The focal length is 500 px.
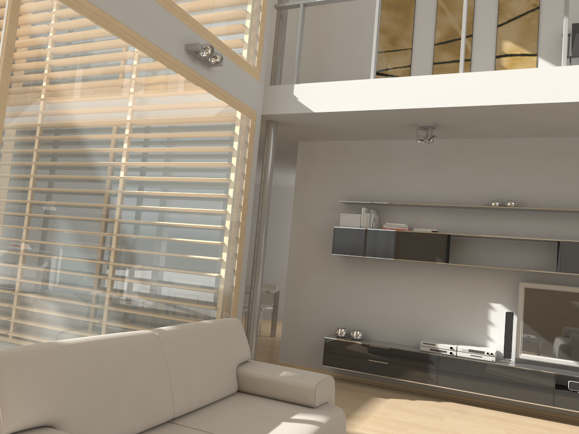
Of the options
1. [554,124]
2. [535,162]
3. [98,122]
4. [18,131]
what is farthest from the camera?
[535,162]

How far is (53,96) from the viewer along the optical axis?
2837 millimetres

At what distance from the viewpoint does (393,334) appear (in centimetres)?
542

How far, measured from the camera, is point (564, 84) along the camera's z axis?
402cm

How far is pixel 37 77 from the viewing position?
2739 millimetres

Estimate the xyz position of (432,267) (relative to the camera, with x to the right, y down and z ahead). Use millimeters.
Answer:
(1524, 532, 5331)

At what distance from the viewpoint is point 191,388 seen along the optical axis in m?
2.60

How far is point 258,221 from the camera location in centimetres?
521

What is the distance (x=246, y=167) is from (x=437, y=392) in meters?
3.02

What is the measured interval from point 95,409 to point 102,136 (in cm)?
178

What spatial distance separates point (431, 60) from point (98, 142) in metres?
3.91

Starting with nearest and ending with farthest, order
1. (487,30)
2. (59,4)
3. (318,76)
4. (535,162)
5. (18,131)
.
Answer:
(18,131) < (59,4) < (535,162) < (487,30) < (318,76)

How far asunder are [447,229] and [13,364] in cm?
444

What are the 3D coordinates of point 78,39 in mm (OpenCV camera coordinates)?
(-1252, -1057, 2979)

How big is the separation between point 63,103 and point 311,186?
11.5 ft

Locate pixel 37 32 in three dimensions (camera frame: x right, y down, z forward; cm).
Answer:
(-137, -100, 273)

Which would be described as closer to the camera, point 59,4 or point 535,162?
point 59,4

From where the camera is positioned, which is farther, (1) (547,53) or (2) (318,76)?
(2) (318,76)

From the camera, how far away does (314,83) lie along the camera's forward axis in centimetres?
492

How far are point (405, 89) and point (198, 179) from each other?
2.03 metres

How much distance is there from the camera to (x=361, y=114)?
4.81m

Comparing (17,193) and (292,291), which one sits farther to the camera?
(292,291)

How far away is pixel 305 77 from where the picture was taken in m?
6.20
